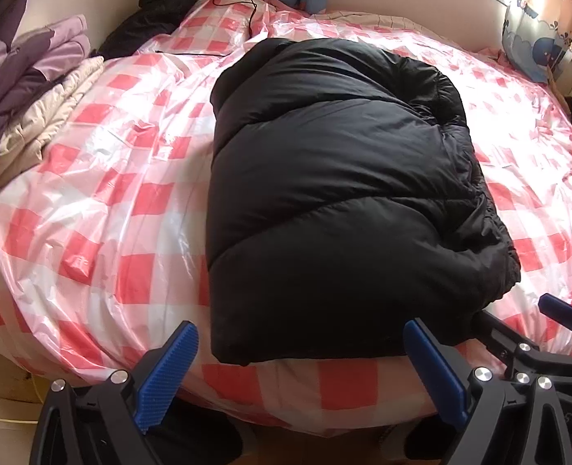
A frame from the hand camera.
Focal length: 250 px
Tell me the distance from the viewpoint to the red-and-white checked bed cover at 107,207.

Approximately 0.267 metres.

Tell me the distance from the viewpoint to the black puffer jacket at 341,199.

Approximately 0.130 metres.

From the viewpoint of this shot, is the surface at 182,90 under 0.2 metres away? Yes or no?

No.

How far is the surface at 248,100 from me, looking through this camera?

Approximately 0.214 metres.

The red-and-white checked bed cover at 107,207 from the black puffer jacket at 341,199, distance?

Approximately 0.296 metres.

